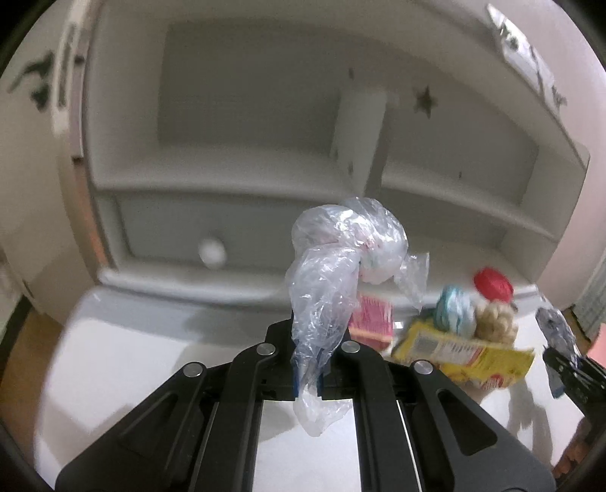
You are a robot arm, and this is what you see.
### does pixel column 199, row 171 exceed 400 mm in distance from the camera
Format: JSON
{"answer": false}

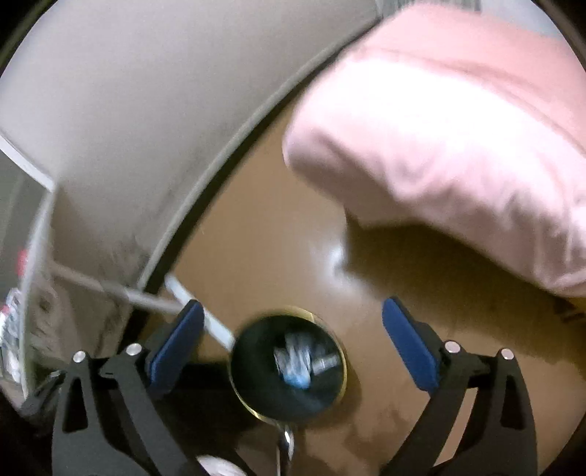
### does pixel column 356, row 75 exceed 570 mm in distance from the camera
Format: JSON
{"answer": false}

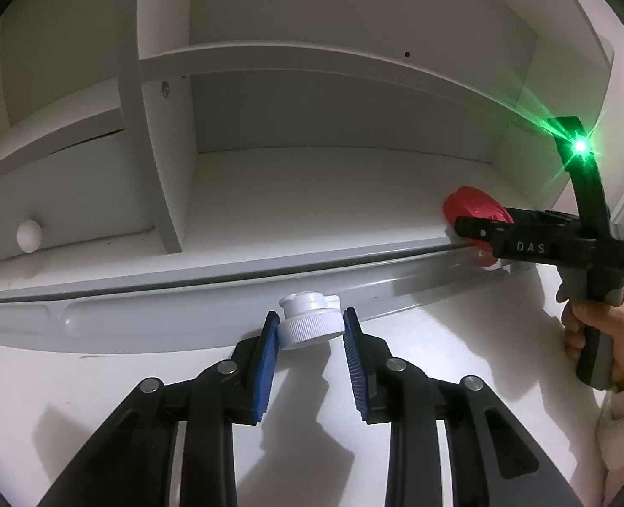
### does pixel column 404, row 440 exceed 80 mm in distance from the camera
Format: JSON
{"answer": false}

